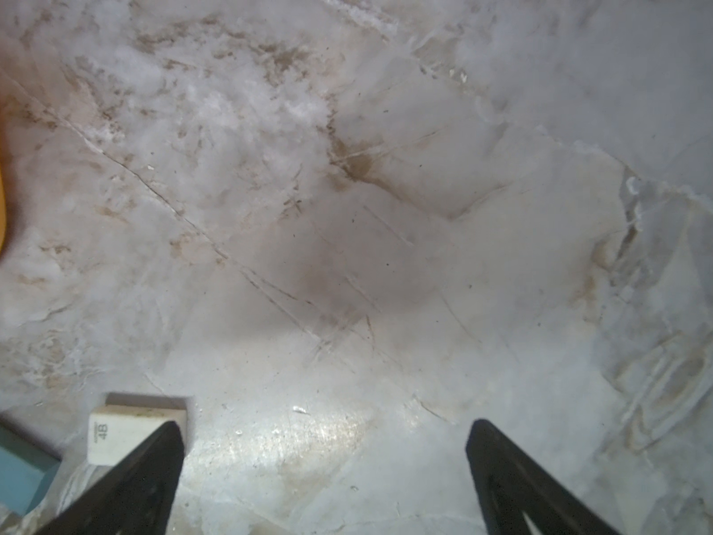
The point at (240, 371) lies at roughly 147 millimeters from the camera.
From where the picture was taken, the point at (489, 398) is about 156 millimeters away.
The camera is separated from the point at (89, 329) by 140 millimeters.
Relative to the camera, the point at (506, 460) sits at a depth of 81 millimeters.
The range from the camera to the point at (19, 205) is 136 millimeters.
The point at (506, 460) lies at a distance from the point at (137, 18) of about 224 millimeters.
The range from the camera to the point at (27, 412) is 140 millimeters.
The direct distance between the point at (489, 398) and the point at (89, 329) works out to 204 millimeters.
